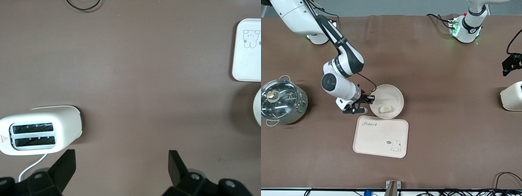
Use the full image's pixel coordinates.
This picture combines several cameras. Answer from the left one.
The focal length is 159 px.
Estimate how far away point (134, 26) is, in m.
0.588
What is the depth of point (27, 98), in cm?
62.8
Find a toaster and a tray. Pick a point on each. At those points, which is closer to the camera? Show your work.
Toaster: at (41, 130), depth ≈ 48.5 cm
Tray: at (246, 52), depth ≈ 57.8 cm
Compare the depths: 48.5 < 57.8
Closer: toaster
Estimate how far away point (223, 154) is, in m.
0.618
